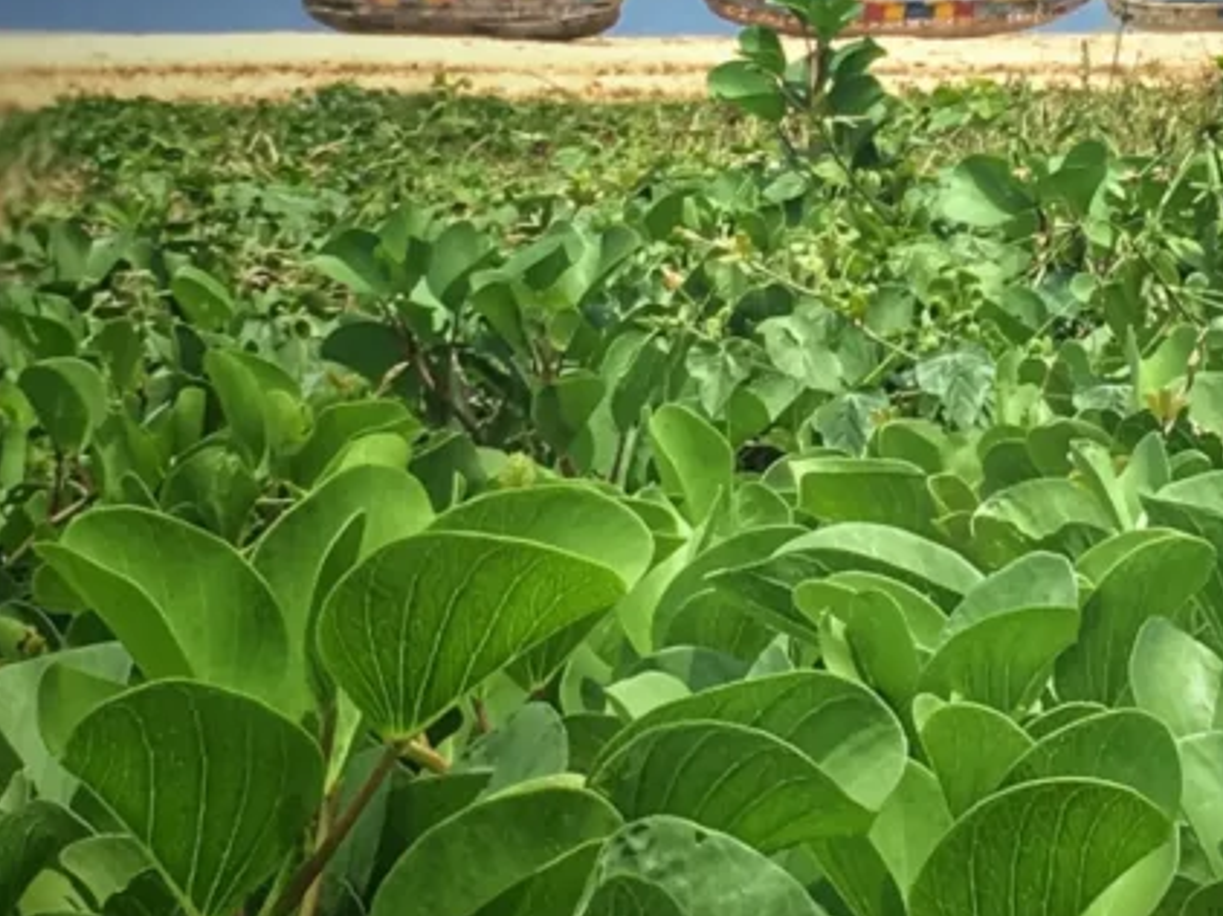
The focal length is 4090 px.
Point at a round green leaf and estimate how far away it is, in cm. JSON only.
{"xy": [201, 787], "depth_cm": 64.5}
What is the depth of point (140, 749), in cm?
63.3
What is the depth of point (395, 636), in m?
0.685
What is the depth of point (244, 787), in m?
0.647
